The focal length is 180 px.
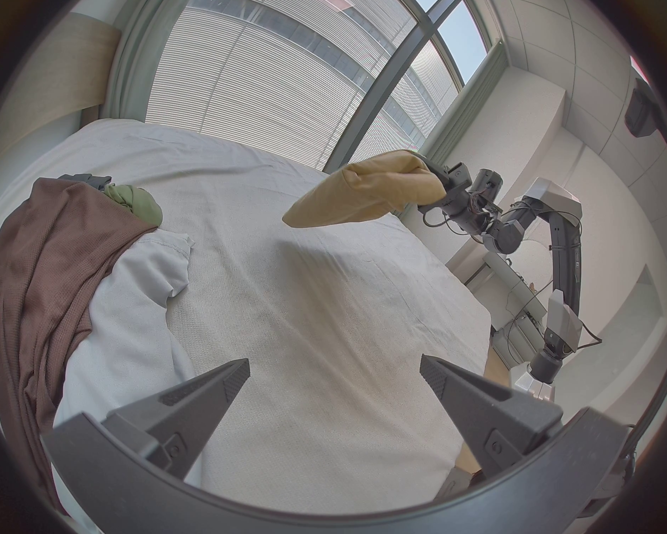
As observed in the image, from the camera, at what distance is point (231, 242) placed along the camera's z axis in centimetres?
28.9

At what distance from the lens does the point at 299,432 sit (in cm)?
14.4

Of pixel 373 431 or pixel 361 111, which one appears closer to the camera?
pixel 373 431

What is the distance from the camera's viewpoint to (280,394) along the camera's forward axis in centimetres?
16.8

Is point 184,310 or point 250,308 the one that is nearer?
point 184,310

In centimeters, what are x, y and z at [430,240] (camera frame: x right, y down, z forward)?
(107.0, -28.8, 186.2)

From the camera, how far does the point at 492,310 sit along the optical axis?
5.966ft

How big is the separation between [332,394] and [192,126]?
52.01 inches

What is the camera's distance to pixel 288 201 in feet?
1.731

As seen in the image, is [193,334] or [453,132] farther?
[453,132]

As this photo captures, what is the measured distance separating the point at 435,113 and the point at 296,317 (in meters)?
2.130

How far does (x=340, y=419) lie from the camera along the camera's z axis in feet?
0.570

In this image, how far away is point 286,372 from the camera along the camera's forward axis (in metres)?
0.191

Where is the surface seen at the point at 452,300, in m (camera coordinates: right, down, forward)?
(0.478, 0.133, 0.654)

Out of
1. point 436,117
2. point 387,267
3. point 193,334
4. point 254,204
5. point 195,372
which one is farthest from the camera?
point 436,117

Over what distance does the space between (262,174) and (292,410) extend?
0.678m

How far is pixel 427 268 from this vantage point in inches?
30.68

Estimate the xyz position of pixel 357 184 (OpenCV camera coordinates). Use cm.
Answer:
(3.0, -10.4, 22.0)

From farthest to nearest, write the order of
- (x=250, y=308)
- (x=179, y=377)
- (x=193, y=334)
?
(x=250, y=308) > (x=193, y=334) > (x=179, y=377)

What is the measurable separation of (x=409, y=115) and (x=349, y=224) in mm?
1432

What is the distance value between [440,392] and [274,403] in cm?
16.4

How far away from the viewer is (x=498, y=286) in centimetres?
177.2

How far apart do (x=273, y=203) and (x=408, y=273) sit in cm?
47.7
